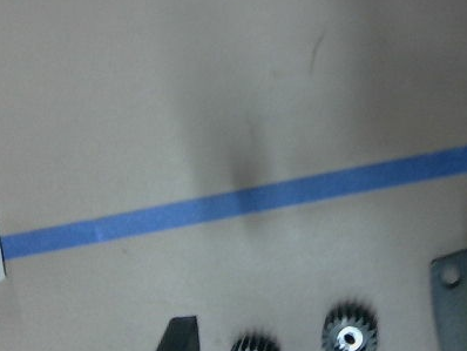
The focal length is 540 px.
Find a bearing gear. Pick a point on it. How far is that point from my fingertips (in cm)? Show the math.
Where the fingertips would meet: pixel (341, 333), depth ≈ 16.0 cm
Bearing gear: pixel (349, 332), depth ≈ 23.5 cm
Ahead = object depth - fingertip depth = 23.5 - 16.0 = 7.5 cm
Right of the fingertips ≈ 0.9 cm
Down from the fingertips ≈ 2.7 cm
Straight-line distance = sqrt(ahead^2 + right^2 + down^2) = sqrt(7.5^2 + 0.9^2 + 2.7^2) = 8.0 cm
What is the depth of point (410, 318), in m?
0.237
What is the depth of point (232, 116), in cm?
23.5
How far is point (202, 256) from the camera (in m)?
0.243
